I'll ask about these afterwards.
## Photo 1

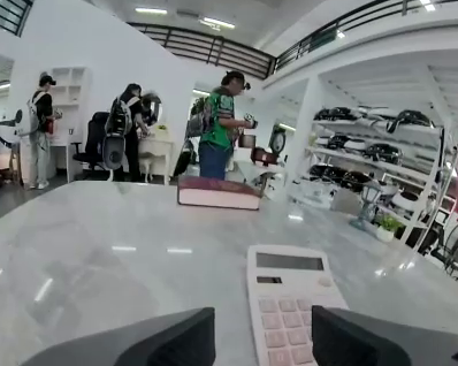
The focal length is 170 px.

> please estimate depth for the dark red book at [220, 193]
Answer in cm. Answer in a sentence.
The depth is 44.3 cm.
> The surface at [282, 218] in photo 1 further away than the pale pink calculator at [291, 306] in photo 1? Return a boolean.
True
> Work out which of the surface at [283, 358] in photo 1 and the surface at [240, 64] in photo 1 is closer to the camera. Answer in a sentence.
That would be the surface at [283, 358] in photo 1.
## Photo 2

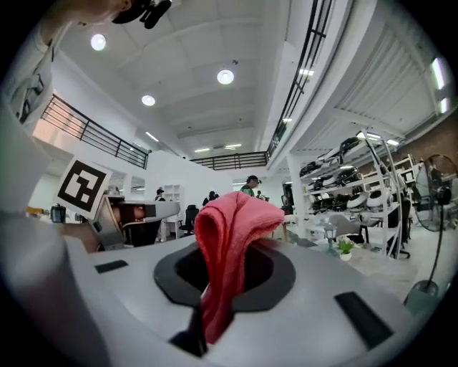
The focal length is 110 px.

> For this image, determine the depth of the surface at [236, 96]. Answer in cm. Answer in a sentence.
The surface at [236, 96] sits about 439.2 cm away.
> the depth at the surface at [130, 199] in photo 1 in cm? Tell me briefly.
40.6 cm.
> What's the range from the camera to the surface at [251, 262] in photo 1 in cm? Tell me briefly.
Roughly 18.5 cm.
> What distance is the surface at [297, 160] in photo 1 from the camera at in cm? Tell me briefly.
Approximately 268.7 cm.
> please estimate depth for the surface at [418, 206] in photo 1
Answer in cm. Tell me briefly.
About 90.6 cm from the camera.
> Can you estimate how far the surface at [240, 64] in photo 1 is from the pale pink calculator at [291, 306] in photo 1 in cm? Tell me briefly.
Roughly 542.8 cm.
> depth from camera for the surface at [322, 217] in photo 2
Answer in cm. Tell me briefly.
182.3 cm.
